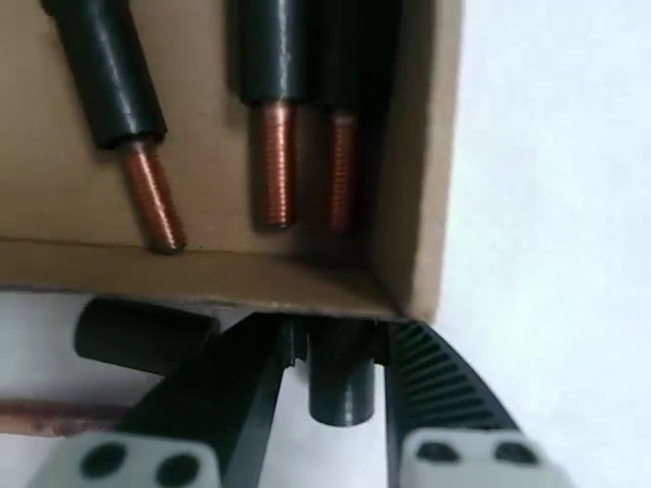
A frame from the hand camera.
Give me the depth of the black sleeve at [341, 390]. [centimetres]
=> Around 11.8 cm.
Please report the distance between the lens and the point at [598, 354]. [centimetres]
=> Maybe 12.2 cm.
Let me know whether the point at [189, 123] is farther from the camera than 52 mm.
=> yes
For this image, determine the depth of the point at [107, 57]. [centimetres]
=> Looks like 10.5 cm.
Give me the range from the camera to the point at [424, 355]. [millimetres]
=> Somewhere near 105 mm.
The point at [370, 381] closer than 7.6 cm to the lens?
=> no
